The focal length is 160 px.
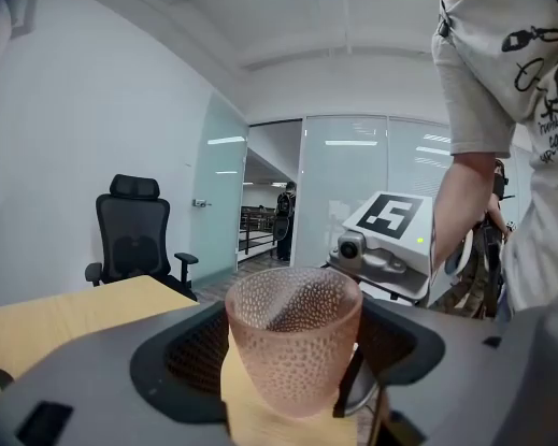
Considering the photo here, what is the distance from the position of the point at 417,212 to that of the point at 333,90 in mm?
2570

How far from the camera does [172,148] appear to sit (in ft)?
4.43

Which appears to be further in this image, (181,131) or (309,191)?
(309,191)

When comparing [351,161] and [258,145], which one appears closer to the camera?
[351,161]

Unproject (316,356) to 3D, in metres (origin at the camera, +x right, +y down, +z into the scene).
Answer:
(0.016, 0.061, 0.061)

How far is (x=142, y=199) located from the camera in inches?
38.56

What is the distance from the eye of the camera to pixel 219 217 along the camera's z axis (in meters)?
2.06

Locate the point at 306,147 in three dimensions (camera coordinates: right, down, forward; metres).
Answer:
(0.353, -0.975, 1.970)

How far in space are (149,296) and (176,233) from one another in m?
1.38

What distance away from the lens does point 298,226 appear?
6.717 feet

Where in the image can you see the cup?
(294,335)

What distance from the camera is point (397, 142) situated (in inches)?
62.08

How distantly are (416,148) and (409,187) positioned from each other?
1.692ft

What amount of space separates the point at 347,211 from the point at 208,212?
1666mm

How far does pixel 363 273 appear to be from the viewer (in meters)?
0.14

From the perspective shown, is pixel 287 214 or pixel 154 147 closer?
pixel 154 147

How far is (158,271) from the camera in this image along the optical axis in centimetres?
100.9

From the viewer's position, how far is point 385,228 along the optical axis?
0.13 metres
